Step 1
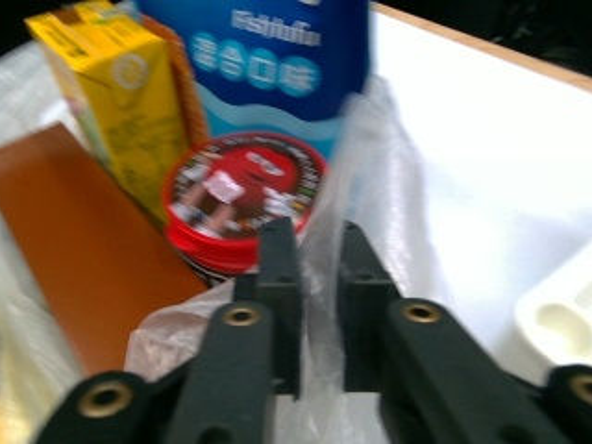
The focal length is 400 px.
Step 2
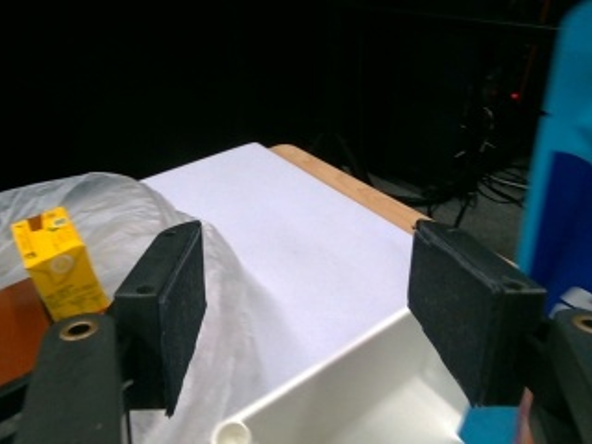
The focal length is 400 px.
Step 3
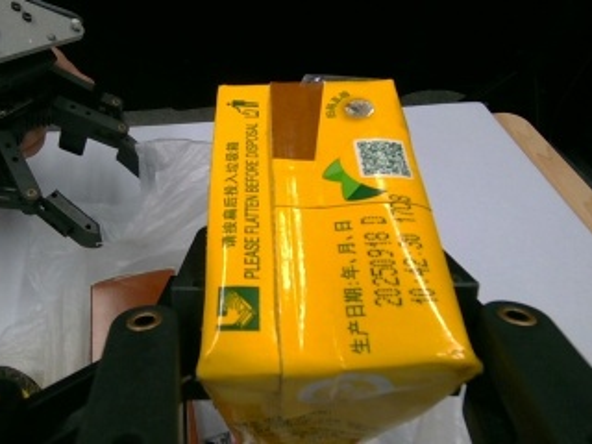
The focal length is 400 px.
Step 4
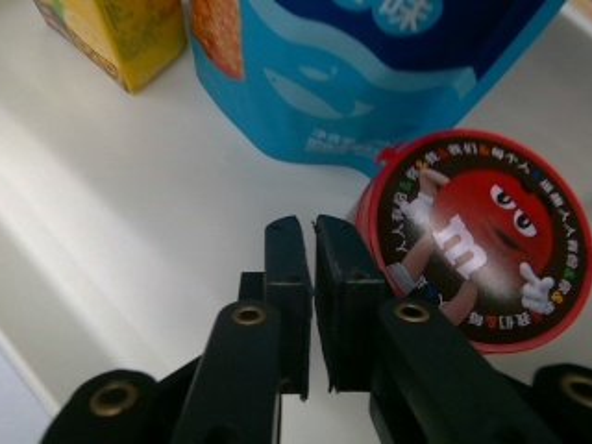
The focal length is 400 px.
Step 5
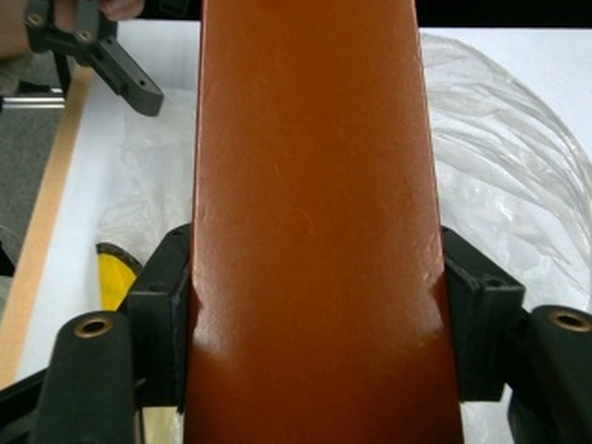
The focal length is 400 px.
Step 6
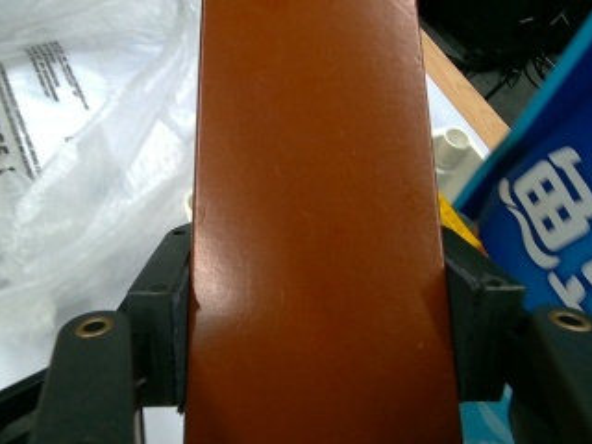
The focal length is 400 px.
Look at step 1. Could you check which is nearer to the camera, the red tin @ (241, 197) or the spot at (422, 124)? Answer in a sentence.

The closer one is the red tin @ (241, 197).

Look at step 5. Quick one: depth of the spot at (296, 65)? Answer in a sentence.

It's about 80 mm away.

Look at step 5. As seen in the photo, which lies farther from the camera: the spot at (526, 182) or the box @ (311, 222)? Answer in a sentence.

The spot at (526, 182) is farther.

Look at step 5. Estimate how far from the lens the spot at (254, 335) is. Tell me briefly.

Roughly 69 mm.

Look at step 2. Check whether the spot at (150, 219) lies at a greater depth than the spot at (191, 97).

no

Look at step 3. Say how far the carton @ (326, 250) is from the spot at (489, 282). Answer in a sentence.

It comes to 303 mm.

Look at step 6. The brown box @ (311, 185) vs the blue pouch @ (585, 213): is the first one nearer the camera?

yes

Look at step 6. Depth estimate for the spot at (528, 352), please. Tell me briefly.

About 66 mm.

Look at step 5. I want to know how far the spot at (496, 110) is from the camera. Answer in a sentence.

It's 193 mm away.

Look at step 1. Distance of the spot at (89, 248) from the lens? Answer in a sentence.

The camera is 156 mm from the spot at (89, 248).

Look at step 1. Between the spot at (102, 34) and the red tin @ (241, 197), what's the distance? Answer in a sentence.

It comes to 100 mm.

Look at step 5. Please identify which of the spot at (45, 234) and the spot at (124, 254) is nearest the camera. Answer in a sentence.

I'd say the spot at (124, 254).

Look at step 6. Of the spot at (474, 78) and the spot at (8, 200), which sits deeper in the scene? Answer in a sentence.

The spot at (474, 78) sits farther back.

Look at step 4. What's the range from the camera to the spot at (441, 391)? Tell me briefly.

54 mm.

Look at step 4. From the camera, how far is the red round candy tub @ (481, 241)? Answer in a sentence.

I'd say 118 mm.

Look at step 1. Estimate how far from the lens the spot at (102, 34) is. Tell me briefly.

Maybe 168 mm.

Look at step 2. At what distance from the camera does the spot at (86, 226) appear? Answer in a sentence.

It's roughly 355 mm from the lens.

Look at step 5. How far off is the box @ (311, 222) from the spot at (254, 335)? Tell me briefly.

Around 23 mm.

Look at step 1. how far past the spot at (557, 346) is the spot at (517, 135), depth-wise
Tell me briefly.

Estimated 193 mm.

